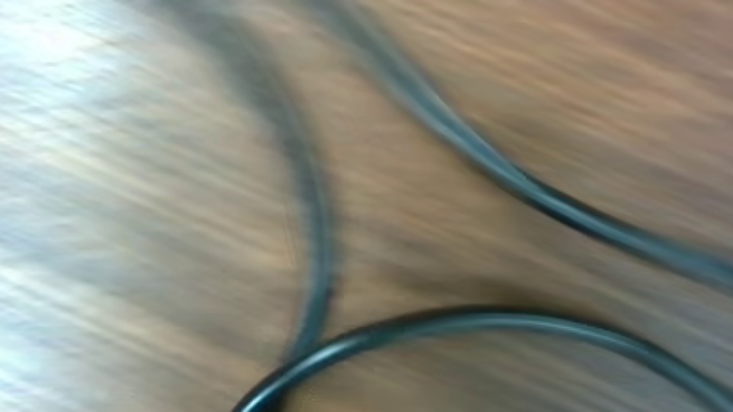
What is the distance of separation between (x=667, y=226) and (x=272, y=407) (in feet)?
0.22

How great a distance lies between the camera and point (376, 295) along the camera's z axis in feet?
0.32

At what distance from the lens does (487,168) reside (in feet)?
0.32

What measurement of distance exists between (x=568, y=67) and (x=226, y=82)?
51 millimetres

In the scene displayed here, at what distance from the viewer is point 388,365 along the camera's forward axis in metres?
0.10

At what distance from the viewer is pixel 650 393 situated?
10.1 cm

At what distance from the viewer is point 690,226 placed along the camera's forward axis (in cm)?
10.0

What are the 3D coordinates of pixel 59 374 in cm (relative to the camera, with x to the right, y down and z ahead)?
(-5.0, 2.8, 9.3)

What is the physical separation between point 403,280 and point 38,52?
0.217 ft

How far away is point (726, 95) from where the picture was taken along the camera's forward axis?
9.9 centimetres

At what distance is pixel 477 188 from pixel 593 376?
35mm

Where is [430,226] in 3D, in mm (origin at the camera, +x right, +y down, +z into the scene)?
(9, 3, 97)

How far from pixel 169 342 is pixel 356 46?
0.178ft

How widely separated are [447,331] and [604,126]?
0.04 m

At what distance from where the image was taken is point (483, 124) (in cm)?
9.6

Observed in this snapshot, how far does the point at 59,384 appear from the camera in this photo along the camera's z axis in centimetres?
9.4

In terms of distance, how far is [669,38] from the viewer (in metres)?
0.10

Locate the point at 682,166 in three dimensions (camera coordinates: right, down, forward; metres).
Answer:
(0.047, -0.006, 0.099)
